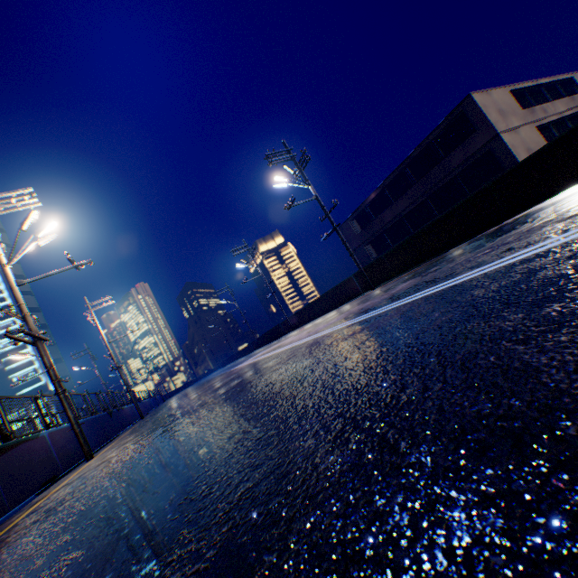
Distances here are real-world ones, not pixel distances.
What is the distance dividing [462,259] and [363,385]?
4.62 metres

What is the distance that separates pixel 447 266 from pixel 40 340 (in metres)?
11.5

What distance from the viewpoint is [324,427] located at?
134 centimetres

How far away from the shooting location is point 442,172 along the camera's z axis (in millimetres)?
20344

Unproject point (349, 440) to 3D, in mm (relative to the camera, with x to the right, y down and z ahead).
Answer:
(229, 577, 1102)

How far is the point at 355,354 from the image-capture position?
2500 mm

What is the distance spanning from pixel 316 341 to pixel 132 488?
3.63 metres

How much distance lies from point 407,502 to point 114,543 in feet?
4.99

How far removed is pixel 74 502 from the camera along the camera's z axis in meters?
3.07

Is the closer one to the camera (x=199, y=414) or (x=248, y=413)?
(x=248, y=413)

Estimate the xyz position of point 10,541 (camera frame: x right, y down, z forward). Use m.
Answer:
(-2.84, 2.57, 2.94)

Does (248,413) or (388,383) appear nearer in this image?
(388,383)

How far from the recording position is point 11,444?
6477mm

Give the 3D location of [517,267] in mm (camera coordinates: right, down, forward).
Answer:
(1820, -169, 2307)

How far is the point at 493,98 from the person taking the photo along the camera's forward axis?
713 inches

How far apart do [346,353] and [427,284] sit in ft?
8.33

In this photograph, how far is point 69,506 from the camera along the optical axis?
3.04 m

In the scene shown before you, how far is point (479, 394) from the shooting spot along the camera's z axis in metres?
0.93

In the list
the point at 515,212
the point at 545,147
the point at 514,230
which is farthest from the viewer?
the point at 515,212

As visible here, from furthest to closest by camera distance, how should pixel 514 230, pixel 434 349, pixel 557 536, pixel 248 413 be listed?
1. pixel 514 230
2. pixel 248 413
3. pixel 434 349
4. pixel 557 536

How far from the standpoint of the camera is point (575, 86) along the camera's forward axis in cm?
2406

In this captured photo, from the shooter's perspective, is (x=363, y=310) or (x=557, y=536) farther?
(x=363, y=310)

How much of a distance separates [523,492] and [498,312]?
1.24m
